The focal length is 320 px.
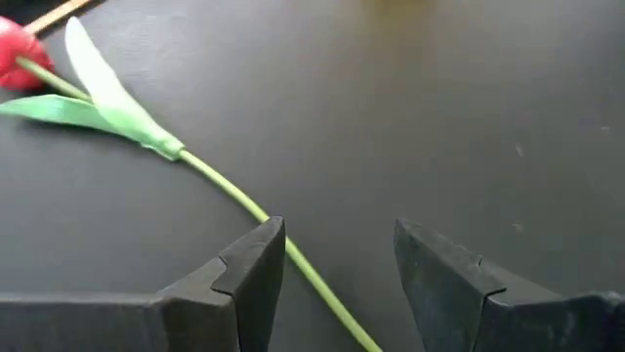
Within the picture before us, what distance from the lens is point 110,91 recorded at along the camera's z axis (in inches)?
6.33

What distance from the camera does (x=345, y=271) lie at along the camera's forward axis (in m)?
0.14

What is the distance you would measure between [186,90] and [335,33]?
0.10m

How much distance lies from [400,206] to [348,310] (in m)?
0.06

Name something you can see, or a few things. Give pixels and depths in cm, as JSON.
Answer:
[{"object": "red tulip", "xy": [146, 137], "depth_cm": 15.9}]

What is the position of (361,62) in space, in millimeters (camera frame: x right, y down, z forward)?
(29, -71, 192)

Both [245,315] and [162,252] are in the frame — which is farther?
[162,252]

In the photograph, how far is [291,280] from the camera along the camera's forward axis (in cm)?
14.2

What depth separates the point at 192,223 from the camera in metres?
0.15

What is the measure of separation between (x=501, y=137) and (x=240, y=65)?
0.15 meters

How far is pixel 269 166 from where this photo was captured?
0.538 ft

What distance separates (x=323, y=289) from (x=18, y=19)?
0.846 ft

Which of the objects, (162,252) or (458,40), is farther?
(458,40)

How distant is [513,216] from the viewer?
6.04 inches

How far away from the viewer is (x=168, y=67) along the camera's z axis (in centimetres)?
19.1

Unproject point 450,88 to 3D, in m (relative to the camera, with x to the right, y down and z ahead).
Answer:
(0.080, -0.053, 0.184)

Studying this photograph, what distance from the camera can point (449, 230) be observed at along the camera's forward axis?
0.15 meters

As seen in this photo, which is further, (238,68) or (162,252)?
(238,68)
